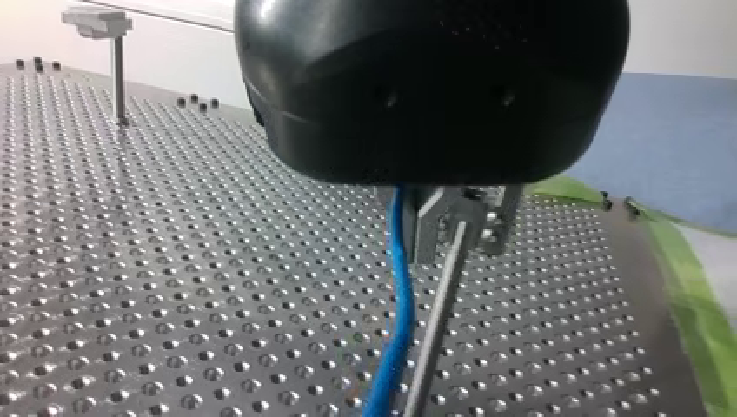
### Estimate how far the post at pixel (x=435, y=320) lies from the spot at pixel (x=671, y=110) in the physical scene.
0.84 metres

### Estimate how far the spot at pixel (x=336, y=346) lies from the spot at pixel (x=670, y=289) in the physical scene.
0.30 metres

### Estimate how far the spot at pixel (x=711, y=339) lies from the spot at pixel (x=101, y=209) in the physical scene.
0.45 metres

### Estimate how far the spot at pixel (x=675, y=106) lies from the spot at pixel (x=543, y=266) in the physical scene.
0.63 metres

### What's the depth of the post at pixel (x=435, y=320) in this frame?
0.22 metres

